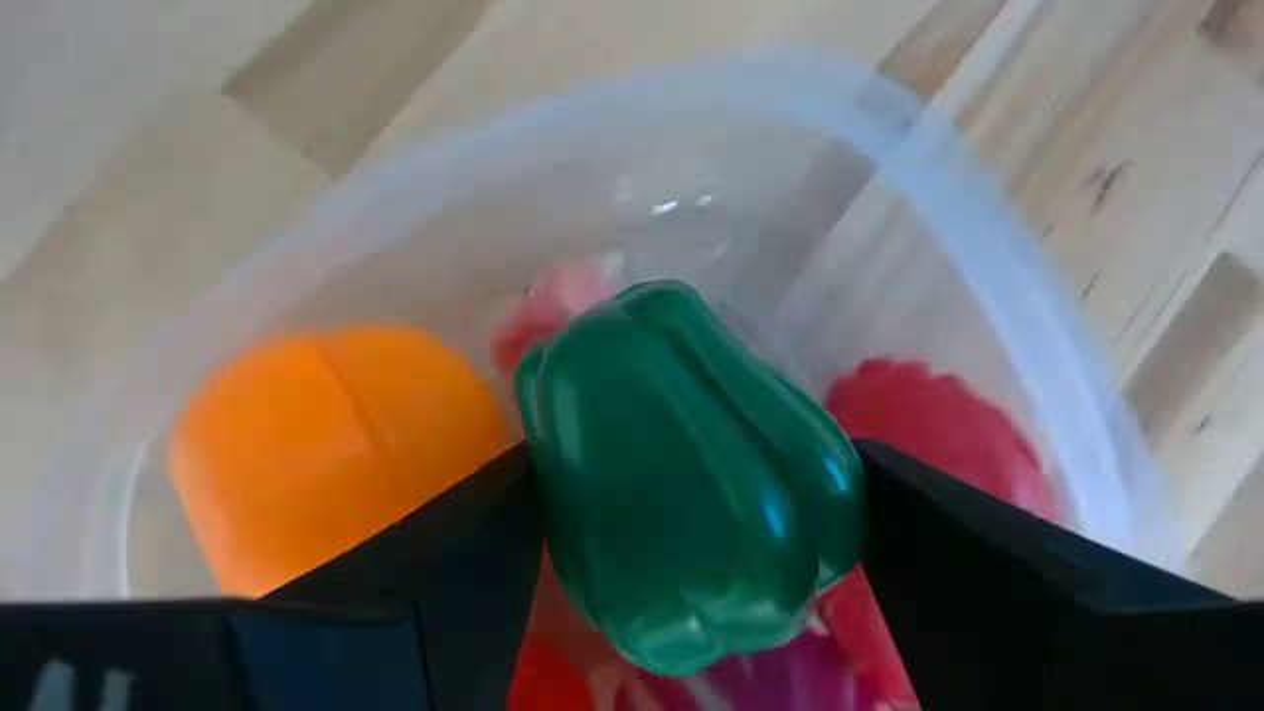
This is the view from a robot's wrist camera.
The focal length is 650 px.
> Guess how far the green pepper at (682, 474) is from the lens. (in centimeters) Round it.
8
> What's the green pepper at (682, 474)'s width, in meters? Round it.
0.04
